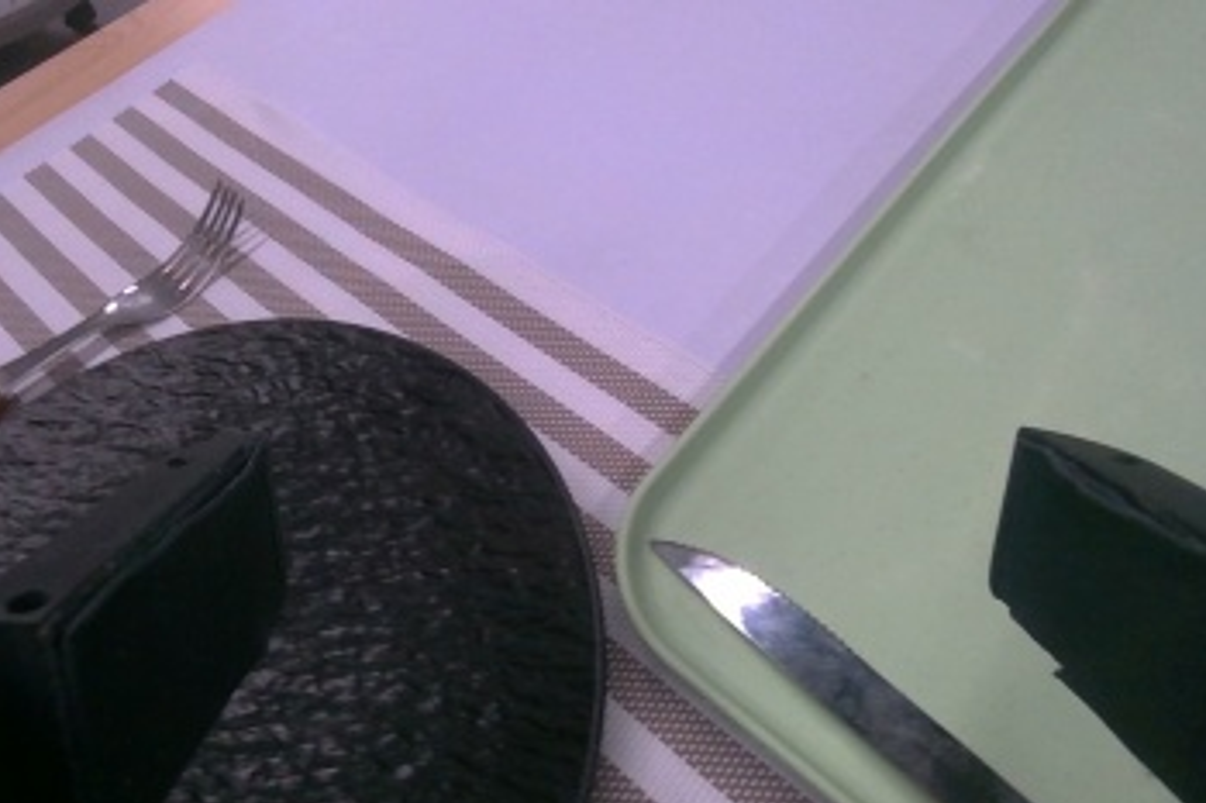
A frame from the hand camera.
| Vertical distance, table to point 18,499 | 2.0 cm |
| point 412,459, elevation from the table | 1.5 cm |
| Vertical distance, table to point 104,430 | 2.0 cm |
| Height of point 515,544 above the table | 1.8 cm |
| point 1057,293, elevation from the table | 0.0 cm |
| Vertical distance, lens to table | 19.3 cm |
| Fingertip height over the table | 9.2 cm |
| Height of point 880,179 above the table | 0.0 cm |
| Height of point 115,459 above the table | 1.7 cm |
